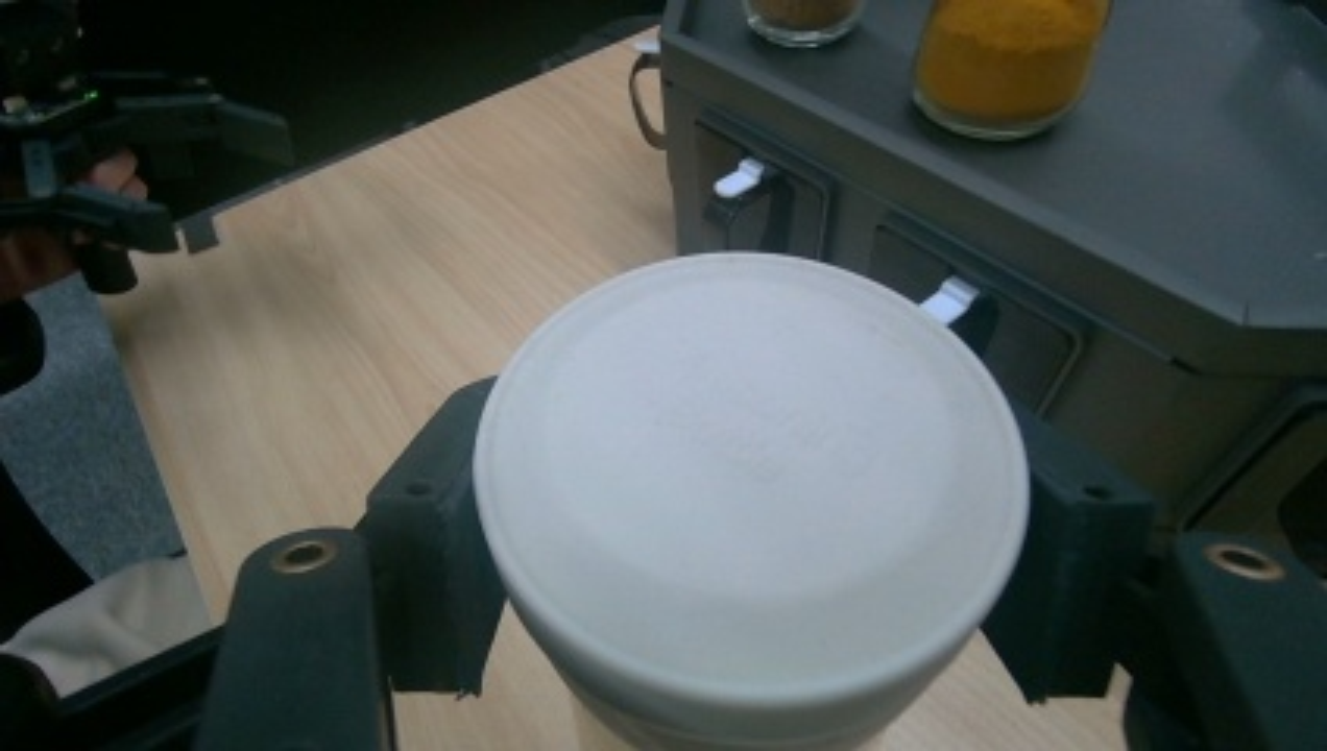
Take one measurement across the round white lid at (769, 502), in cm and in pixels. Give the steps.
Physical size ≈ 5.8 cm
Endpoints: (477, 502), (1028, 502)
Apparent size = 1028 - 477 = 551 px
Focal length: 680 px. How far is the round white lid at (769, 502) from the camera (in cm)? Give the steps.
Depth = focal length * physical size / apparent size = 680 * 5.8 / 551 = 7.2 cm
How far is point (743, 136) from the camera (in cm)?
33.7
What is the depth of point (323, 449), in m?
0.400
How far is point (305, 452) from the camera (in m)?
0.400
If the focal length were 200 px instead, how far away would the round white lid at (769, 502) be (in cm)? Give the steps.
Depth = focal length * physical size / apparent size = 200 * 5.8 / 551 = 2.1 cm
